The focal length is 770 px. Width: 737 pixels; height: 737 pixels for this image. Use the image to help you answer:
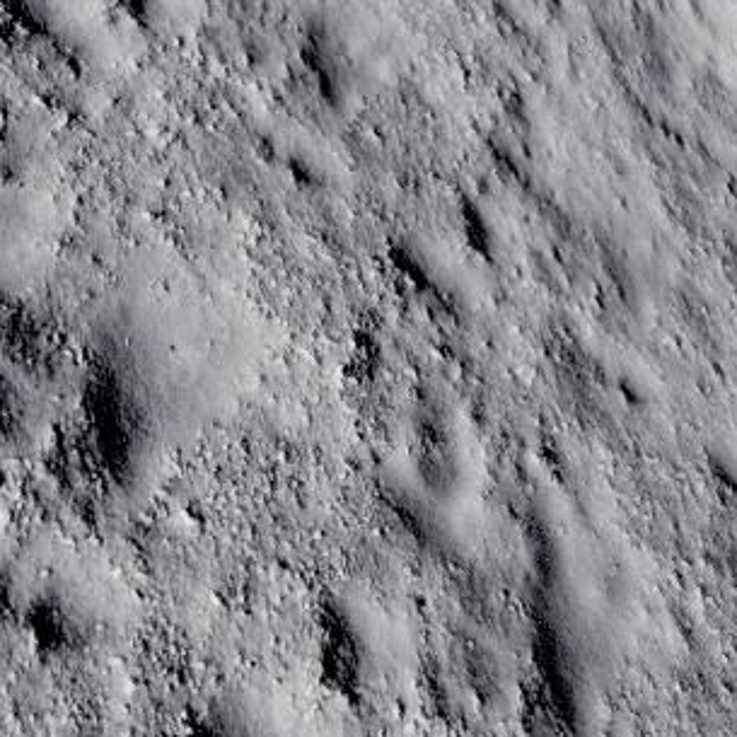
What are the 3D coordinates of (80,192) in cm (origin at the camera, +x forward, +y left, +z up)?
(599, 232, 144)

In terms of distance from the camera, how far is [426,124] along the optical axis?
8.07m

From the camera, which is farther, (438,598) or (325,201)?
(325,201)

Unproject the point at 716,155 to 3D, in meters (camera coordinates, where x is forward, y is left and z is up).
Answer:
(10.59, -4.86, 3.02)

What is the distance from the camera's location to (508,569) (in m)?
7.02

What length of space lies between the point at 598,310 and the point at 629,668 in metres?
3.36

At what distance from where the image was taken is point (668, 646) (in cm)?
763

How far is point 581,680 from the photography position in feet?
23.2

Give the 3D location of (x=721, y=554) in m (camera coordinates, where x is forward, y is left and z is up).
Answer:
(8.30, -3.46, -1.71)

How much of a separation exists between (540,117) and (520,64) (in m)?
0.76

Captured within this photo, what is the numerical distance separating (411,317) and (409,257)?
24.5 inches

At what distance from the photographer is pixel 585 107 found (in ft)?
31.1

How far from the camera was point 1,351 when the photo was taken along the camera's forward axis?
5443 millimetres

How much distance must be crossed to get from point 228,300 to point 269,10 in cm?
329

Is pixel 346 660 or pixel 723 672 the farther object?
pixel 723 672

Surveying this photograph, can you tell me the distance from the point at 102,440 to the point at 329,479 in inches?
70.4

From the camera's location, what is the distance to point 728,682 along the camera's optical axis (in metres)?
7.84

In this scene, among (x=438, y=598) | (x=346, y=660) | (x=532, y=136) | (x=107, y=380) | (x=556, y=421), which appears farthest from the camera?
(x=532, y=136)

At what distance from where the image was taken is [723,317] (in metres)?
9.56

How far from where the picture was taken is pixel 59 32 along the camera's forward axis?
245 inches

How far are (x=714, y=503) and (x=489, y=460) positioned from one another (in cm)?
280

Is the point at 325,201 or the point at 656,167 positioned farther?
the point at 656,167

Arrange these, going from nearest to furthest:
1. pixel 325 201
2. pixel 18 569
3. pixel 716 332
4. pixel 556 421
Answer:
1. pixel 18 569
2. pixel 325 201
3. pixel 556 421
4. pixel 716 332
